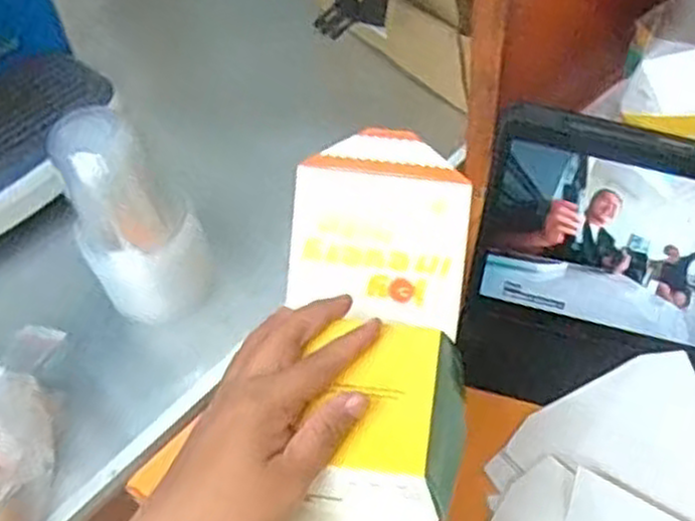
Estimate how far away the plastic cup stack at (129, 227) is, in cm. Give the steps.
Endpoints: (63, 117), (187, 312)
Actual span ≈ 18.0 cm
Apparent span = √((187 − 63)² + (312 − 117)²) = 231 px
Focal length ≈ 790 px
Distance = focal length × actual span / apparent span = 790 × 18.0 / 231 = 61.6 cm
